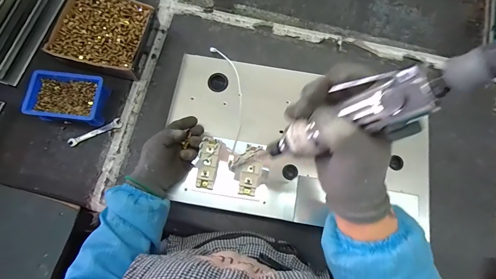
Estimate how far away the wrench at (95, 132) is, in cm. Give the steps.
Edges: (68, 144), (120, 121)
Actual size across the line of sight ≈ 12.6 cm
Size in pixels = √((120 - 68)² + (144 - 121)²) = 57 px
Focal length ≈ 280 px
Depth = focal length × actual size / size in pixels = 280 × 12.6 / 57 = 61.9 cm
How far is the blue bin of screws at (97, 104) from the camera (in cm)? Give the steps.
Edges: (25, 92), (105, 102)
Actual size across the line of sight ≈ 17.4 cm
Size in pixels = √((105 - 25)² + (102 - 92)²) = 81 px
Depth = focal length × actual size / size in pixels = 280 × 17.4 / 81 = 60.1 cm
